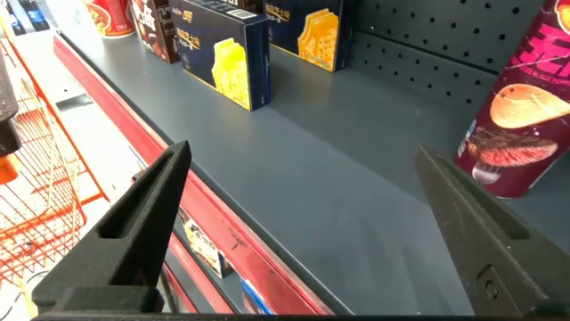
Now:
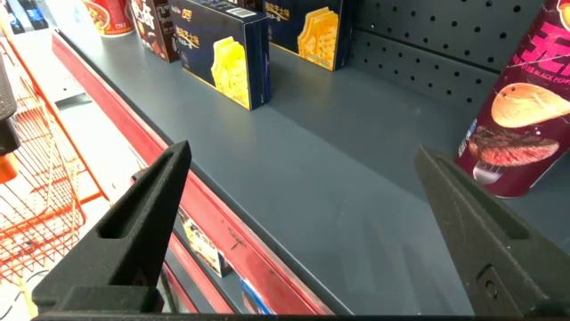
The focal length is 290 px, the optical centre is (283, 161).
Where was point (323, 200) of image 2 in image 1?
[323, 200]
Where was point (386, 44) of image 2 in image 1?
[385, 45]
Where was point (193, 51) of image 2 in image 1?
[194, 52]
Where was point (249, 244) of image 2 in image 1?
[250, 244]
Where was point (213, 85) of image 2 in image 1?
[213, 86]
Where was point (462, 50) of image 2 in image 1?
[461, 51]
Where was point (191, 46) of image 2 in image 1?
[191, 48]
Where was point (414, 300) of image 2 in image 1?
[414, 299]
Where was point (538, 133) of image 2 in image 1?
[536, 133]
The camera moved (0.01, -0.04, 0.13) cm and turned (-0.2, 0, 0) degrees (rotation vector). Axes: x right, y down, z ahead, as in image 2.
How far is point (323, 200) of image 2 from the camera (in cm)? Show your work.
Match in image 1: (323, 200)
Lens distortion: small
Corrected for the turn = (323, 200) rotated by (0.2, 0, 0) degrees = (323, 199)
Disparity in y = 199 - 200 = -1 px, too small to triangulate
Estimated depth ≈ 26.1 cm
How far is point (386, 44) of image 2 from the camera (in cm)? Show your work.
Match in image 1: (385, 45)
Lens distortion: small
Corrected for the turn = (385, 45) rotated by (0.2, 0, 0) degrees = (385, 44)
Disparity in x = 385 - 386 = -1 px, too small to triangulate
Estimated depth ≈ 37.5 cm
